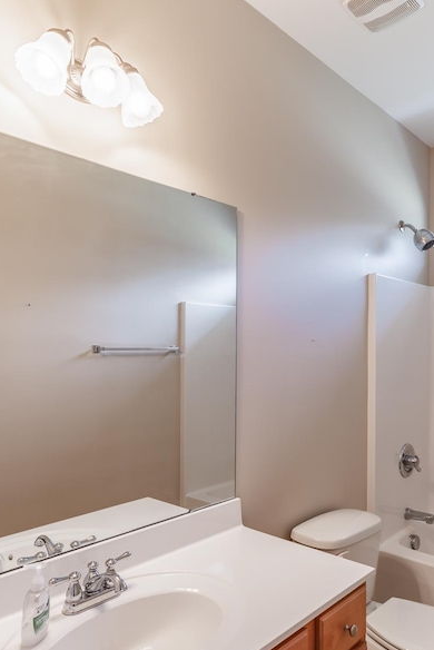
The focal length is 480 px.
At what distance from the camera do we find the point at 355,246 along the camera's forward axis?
231 centimetres

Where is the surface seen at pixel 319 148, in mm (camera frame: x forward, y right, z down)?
(2143, 454, -755)

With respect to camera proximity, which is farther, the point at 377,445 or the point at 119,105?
the point at 377,445

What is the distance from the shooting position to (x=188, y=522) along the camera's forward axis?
4.71ft

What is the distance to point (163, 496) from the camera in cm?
143

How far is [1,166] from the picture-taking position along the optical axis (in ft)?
3.93

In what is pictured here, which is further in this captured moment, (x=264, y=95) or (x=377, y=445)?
(x=377, y=445)

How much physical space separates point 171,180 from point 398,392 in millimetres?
1672

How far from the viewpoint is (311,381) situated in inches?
78.6

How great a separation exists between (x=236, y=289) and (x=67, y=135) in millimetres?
702

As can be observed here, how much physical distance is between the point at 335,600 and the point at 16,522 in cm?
80

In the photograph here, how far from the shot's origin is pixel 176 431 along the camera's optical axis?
4.93 ft

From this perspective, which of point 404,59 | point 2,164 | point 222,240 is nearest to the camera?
point 2,164

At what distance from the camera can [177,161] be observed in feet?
5.22

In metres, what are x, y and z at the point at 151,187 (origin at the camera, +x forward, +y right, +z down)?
(1.50, -0.19, -0.40)

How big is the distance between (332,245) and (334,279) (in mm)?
153

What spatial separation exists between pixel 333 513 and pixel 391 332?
1.03 m

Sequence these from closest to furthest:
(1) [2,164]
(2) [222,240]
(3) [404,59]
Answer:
(1) [2,164] < (2) [222,240] < (3) [404,59]

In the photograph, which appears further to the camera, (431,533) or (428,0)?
(431,533)

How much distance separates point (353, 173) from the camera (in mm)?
2329

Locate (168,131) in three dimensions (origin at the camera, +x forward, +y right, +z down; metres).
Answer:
(1.57, -0.15, -0.59)

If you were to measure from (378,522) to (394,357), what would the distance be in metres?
0.92

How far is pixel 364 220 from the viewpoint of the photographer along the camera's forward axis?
2382mm
